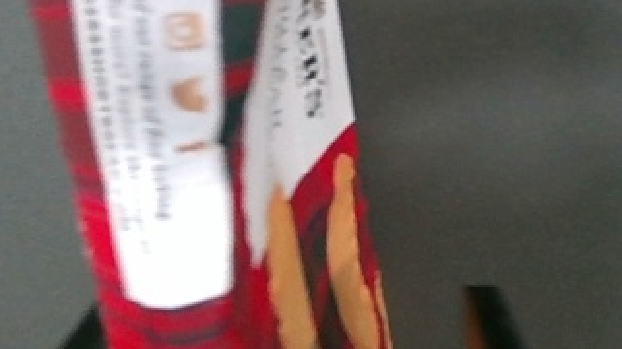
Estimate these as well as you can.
Q: Check whether the red cookie box at pixel (219, 154) sits less than 4cm away from the jaw tips.
Options: No | Yes
A: No
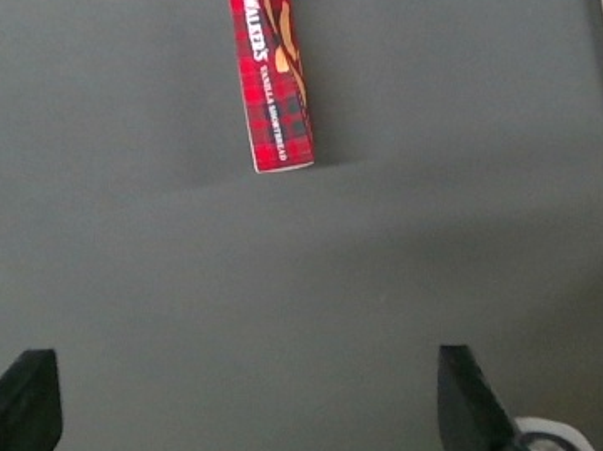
Q: Check whether the red cookie box at pixel (269, 10) sits less than 10cm away from the jaw tips.
Options: Yes | No
A: No
